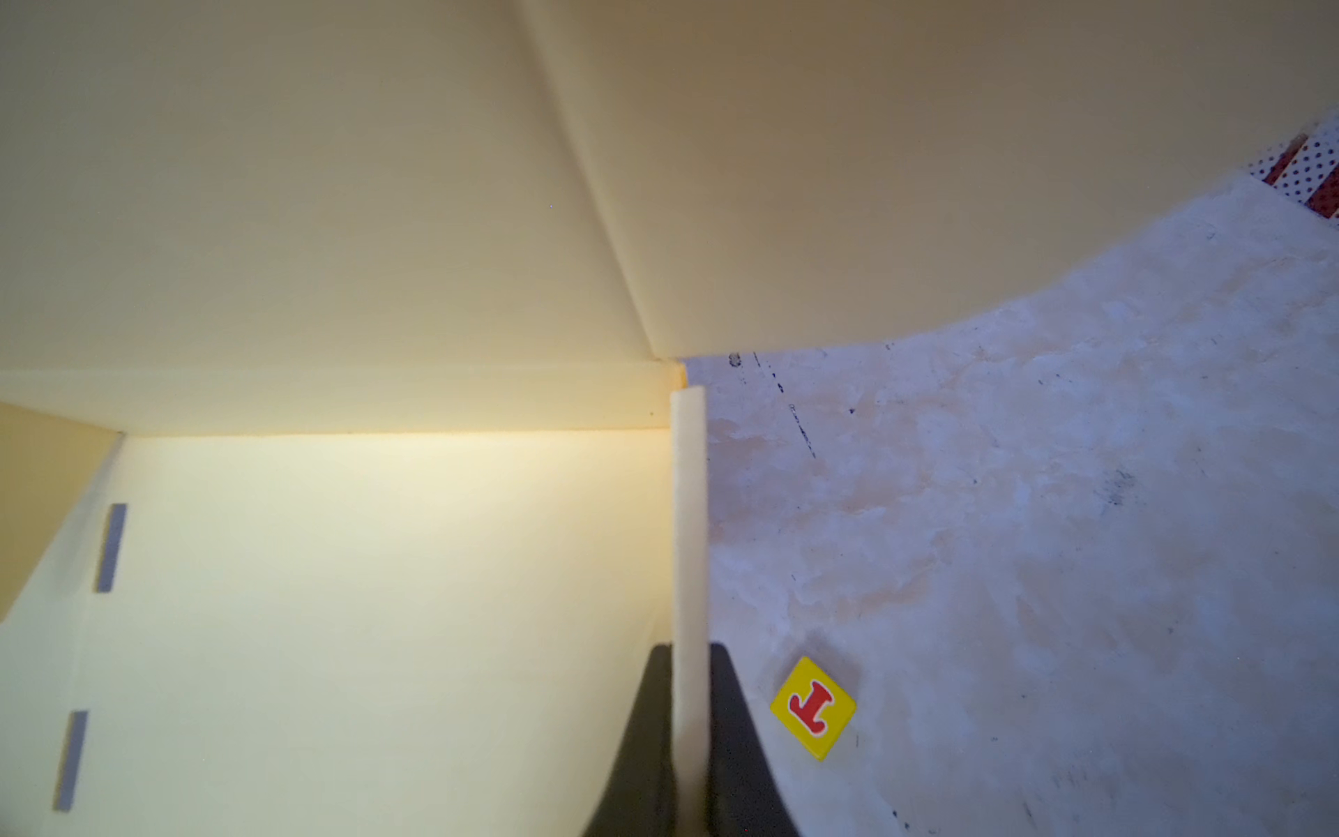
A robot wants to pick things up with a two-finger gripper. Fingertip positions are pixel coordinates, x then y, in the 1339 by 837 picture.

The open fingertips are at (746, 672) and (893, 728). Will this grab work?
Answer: Yes

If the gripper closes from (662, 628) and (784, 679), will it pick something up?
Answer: No

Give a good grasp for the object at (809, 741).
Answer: [[771, 666], [861, 755]]

